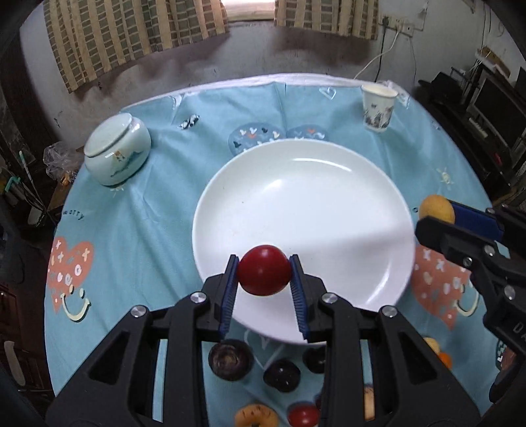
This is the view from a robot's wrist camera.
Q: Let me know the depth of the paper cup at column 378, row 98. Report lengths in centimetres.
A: 27.4 cm.
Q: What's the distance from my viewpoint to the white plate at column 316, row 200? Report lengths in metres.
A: 0.251 m.
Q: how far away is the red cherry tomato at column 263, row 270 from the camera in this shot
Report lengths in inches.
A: 4.0 in.
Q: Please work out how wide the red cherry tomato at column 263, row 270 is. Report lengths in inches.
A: 1.2 in.
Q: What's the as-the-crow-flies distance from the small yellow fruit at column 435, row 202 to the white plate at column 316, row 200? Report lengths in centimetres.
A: 17.1 cm.
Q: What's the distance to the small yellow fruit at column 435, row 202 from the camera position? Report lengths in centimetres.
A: 8.3 cm.
